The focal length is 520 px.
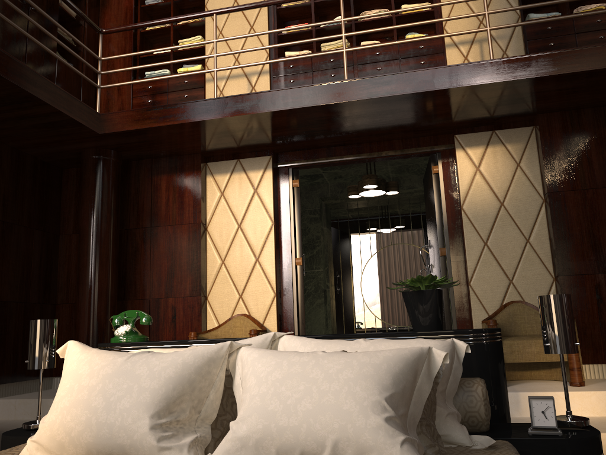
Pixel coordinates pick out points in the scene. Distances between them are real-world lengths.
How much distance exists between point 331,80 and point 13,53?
2.51 meters

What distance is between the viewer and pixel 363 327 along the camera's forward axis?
5917 millimetres

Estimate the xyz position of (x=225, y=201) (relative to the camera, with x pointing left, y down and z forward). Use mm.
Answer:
(663, -219, 4473)

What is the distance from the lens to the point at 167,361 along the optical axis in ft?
4.25

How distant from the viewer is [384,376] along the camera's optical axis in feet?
3.79

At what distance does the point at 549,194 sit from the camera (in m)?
3.82

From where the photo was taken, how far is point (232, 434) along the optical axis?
1124mm

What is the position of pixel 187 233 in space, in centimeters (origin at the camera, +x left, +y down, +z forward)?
(96, 5, 439)

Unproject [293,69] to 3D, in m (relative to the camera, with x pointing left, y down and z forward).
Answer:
(0.09, -1.40, 4.63)

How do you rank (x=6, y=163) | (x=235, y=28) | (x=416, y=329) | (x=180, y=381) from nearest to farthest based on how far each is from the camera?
1. (x=180, y=381)
2. (x=416, y=329)
3. (x=6, y=163)
4. (x=235, y=28)

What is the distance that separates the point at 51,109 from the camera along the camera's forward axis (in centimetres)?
354

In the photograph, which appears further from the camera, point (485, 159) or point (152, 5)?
point (152, 5)

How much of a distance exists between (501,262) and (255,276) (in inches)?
75.3

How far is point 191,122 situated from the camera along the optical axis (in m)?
3.84

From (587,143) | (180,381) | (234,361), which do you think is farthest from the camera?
(587,143)

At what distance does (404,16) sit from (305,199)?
224cm

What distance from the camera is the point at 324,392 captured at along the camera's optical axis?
3.69 feet

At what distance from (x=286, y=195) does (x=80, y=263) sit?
5.75 ft

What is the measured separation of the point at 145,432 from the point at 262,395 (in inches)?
10.9

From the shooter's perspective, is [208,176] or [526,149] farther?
[208,176]

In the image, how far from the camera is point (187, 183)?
4.48 m

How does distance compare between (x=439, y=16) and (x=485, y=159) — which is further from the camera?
(x=439, y=16)

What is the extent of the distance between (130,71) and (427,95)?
2.92 meters
